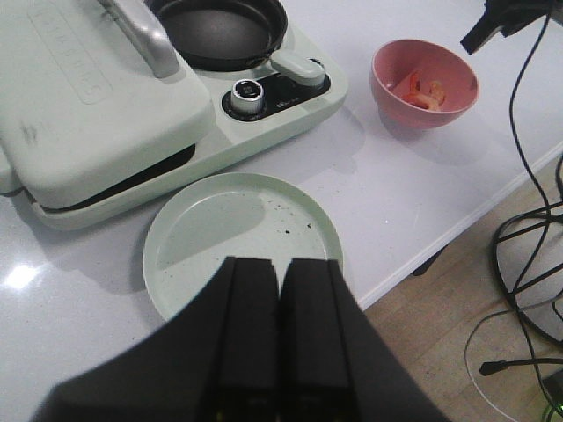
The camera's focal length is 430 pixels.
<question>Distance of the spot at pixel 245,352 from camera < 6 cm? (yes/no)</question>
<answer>no</answer>
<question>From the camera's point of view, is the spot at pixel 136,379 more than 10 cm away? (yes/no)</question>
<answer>no</answer>
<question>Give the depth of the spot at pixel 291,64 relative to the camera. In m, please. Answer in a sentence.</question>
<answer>The spot at pixel 291,64 appears at a camera distance of 0.442 m.</answer>
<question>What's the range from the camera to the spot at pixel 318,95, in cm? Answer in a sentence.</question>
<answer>The spot at pixel 318,95 is at a depth of 47.7 cm.</answer>
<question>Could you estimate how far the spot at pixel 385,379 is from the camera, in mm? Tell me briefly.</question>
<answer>The depth of the spot at pixel 385,379 is 71 mm.</answer>
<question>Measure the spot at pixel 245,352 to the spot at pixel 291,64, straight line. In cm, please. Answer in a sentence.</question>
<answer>The straight-line distance between the spot at pixel 245,352 and the spot at pixel 291,64 is 39.8 cm.</answer>
